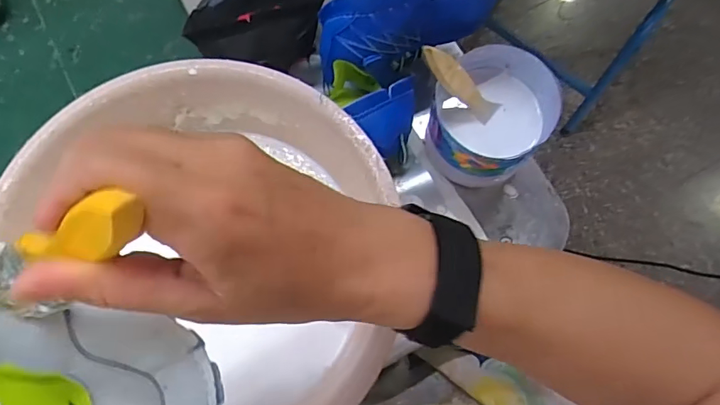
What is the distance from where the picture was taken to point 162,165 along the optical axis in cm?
16.4

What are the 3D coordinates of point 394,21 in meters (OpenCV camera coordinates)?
(0.029, -0.153, 0.423)

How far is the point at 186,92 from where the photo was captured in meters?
0.42

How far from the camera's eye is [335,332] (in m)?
0.42

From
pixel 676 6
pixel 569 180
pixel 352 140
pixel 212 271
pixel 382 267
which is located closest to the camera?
pixel 212 271

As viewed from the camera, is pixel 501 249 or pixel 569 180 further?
pixel 569 180

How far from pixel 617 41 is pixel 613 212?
504mm

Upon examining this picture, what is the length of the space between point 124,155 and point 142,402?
0.585 ft

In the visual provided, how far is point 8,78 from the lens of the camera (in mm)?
574

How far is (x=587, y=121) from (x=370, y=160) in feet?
3.97

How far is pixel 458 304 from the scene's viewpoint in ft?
0.71

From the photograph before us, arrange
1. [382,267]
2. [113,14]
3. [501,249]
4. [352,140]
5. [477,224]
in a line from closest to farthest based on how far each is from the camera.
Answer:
[382,267] → [501,249] → [352,140] → [477,224] → [113,14]

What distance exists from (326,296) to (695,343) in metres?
0.19

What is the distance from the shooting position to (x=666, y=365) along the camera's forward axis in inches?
9.88

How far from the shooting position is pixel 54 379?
0.805 ft

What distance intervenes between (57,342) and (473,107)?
0.36 meters

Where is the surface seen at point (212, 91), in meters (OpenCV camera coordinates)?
(-0.125, -0.093, 0.421)

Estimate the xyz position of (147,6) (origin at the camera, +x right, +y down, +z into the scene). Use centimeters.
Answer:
(-25.3, -23.3, 59.5)

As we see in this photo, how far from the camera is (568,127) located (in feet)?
4.46

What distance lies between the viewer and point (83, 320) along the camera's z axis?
0.27 metres

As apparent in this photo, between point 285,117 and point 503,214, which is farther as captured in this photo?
point 503,214

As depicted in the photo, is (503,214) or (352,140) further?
(503,214)

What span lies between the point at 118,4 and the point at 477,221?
0.49 m
